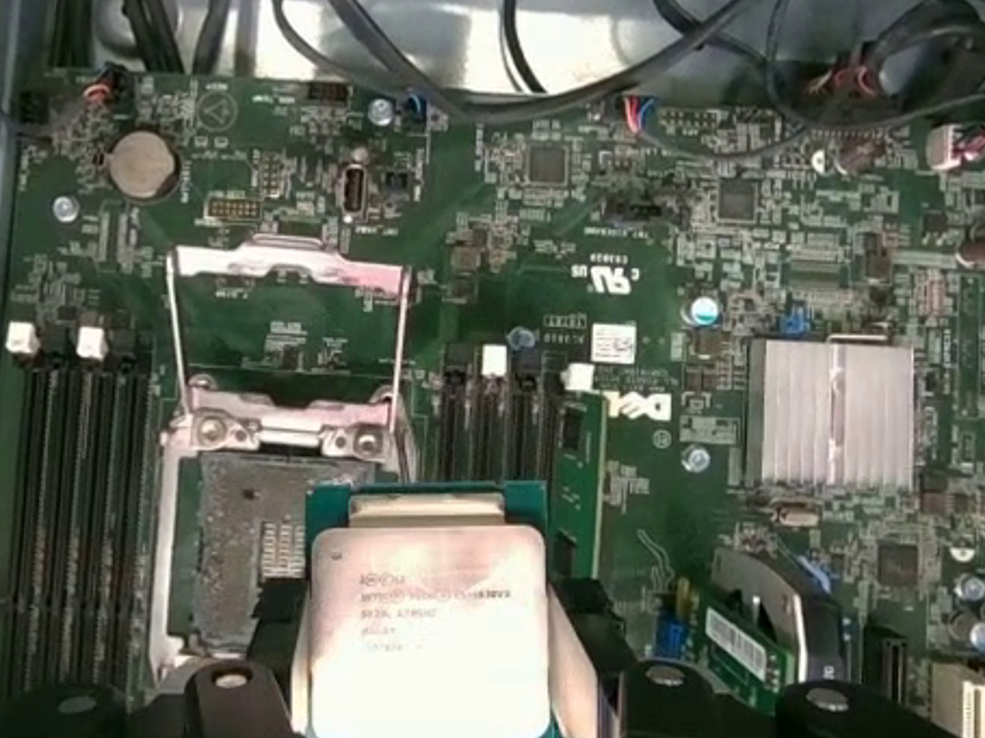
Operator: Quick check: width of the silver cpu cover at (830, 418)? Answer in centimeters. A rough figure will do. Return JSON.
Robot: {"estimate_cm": 5}
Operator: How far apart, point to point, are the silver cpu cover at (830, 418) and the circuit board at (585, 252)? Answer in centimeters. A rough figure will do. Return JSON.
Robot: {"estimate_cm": 8}
